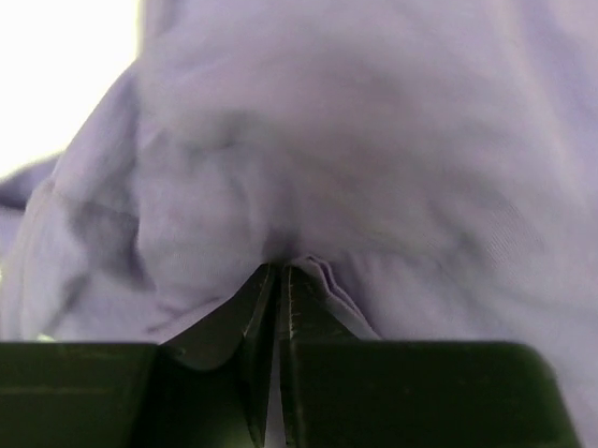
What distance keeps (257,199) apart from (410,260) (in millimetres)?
54

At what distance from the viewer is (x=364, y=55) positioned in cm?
11.9

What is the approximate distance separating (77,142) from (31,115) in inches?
1.32

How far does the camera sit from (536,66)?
11.6cm

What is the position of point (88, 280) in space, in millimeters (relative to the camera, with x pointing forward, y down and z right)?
(132, 18, -67)

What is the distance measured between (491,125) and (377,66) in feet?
0.121

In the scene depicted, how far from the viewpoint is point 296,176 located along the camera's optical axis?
13.4 cm

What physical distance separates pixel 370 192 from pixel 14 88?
0.125m

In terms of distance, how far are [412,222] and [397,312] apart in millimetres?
30

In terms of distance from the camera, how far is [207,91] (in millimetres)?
124

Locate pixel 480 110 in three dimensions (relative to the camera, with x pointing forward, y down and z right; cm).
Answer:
(12.0, -3.2, 5.2)

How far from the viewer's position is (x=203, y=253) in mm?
136

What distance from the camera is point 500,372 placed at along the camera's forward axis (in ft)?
0.110

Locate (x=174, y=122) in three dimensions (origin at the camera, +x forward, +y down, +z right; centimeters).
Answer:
(12.7, -3.1, -3.8)

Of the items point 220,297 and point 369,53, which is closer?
point 369,53

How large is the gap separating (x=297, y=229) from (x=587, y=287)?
0.092 m

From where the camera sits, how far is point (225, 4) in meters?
0.122

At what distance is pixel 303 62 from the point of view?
12.2cm

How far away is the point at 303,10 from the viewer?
0.389 ft
